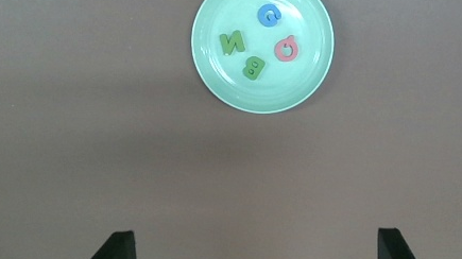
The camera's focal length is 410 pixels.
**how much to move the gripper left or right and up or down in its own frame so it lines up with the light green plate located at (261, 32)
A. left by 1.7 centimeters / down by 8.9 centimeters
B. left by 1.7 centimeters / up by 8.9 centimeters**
B

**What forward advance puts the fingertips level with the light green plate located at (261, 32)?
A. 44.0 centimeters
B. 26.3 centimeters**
A

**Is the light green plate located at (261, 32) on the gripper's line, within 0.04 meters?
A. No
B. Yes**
A

